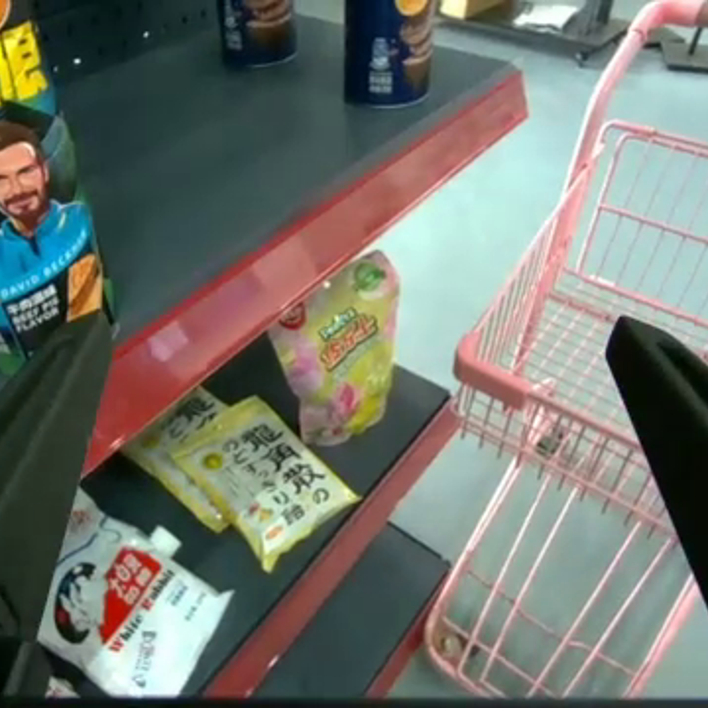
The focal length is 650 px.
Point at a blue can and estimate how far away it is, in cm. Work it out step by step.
Pixel: (380, 89)
Edge pixels: (345, 54), (431, 54)
Size in pixels = 431 − 345 = 86 px
Actual size ≈ 6.3 cm
Distance = focal length × actual size ÷ size in pixels = 650 × 6.3 ÷ 86 = 47.6 cm
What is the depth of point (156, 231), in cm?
36.9
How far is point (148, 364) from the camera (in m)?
0.317
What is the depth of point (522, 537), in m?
1.198
